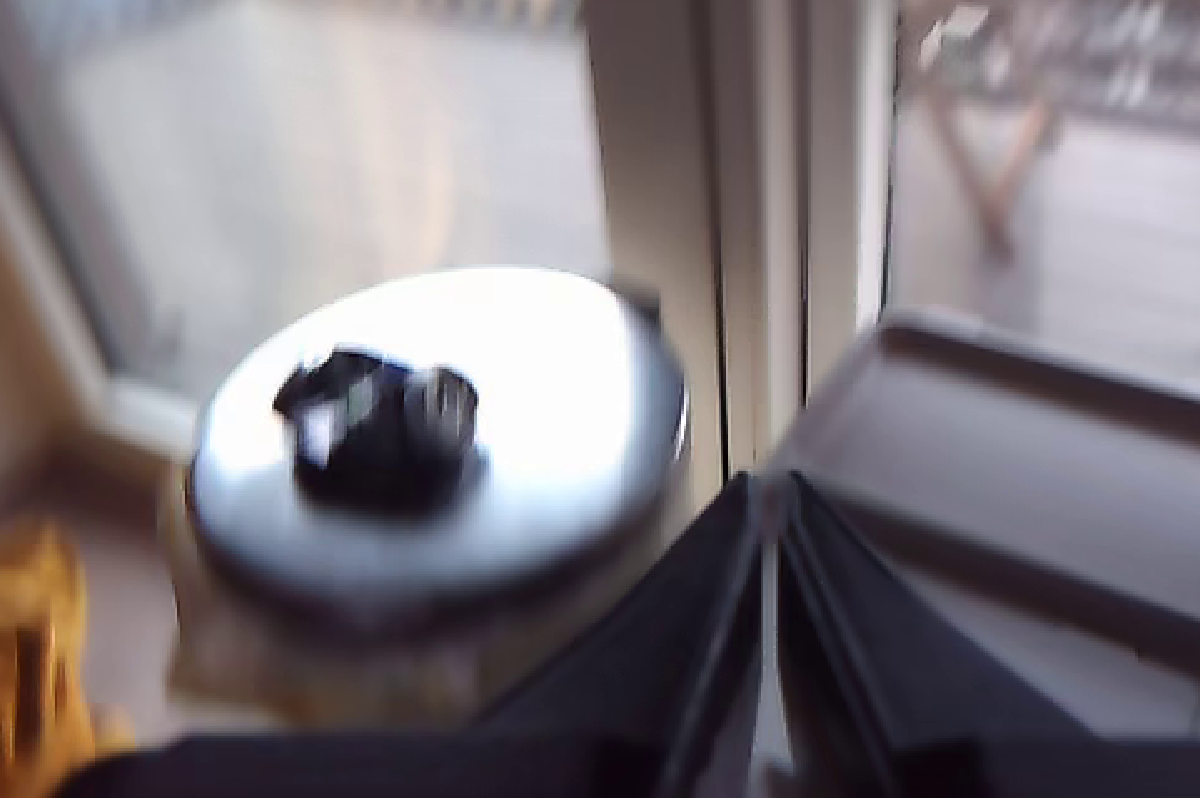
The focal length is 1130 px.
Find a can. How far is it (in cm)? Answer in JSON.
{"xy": [382, 417], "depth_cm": 63.4}
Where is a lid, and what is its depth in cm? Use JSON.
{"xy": [560, 390], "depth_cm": 72.0}
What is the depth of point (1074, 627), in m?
0.535
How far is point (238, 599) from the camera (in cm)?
60.9
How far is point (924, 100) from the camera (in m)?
0.852
